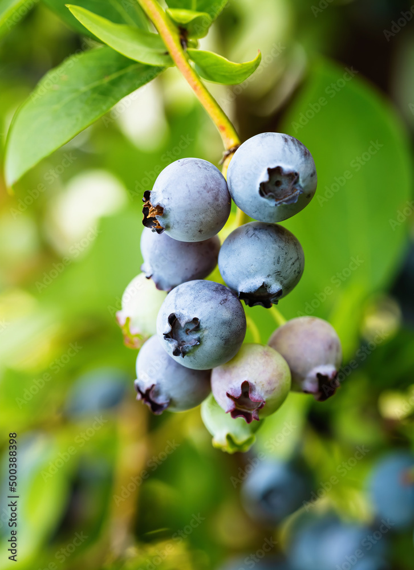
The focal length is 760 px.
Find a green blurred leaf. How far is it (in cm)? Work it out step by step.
Pixel: (70, 104)
Opposite edges: (6, 155), (127, 58)
Size in the image = √((127 - 6)² + (155 - 58)²) = 155 px
Real size ≈ 2.8 cm
Distance = focal length · real size / size in the image = 760 · 2.8 / 155 = 13.7 cm
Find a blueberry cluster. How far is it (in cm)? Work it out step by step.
Pixel: (218, 308)
Opposite edges: (218, 445), (245, 142)
Size in the image = √((245 - 218)² + (445 - 142)²) = 304 px
Real size ≈ 5.1 cm
Distance = focal length · real size / size in the image = 760 · 5.1 / 304 = 12.7 cm
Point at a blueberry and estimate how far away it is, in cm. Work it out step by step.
Pixel: (201, 324)
Opposite edges: (181, 284), (220, 363)
Size in the image = √((220 - 181)² + (363 - 284)²) = 88 px
Real size ≈ 1.5 cm
Distance = focal length · real size / size in the image = 760 · 1.5 / 88 = 13.0 cm
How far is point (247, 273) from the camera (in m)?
0.124
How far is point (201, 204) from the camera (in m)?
0.120
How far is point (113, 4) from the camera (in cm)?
15.0
